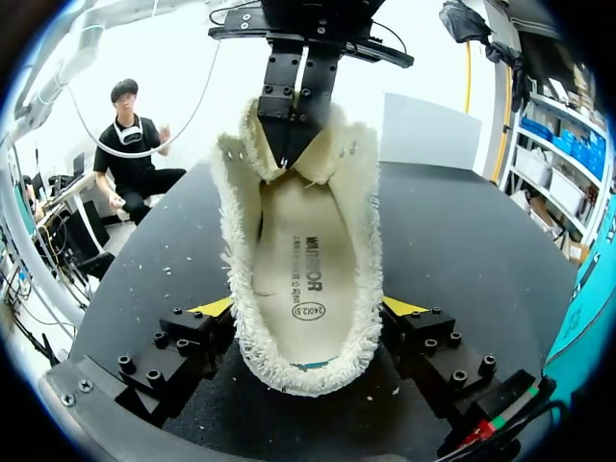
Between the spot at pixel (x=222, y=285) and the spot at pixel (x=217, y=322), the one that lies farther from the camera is the spot at pixel (x=222, y=285).
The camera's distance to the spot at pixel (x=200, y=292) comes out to 0.132 m.
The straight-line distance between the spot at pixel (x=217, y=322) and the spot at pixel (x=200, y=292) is 0.070 m.
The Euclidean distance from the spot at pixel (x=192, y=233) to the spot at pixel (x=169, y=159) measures 1.683 m.
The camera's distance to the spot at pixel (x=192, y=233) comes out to 0.191 m.
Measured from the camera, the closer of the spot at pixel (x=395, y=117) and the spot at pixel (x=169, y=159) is the spot at pixel (x=395, y=117).
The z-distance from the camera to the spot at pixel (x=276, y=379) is 0.065 m.
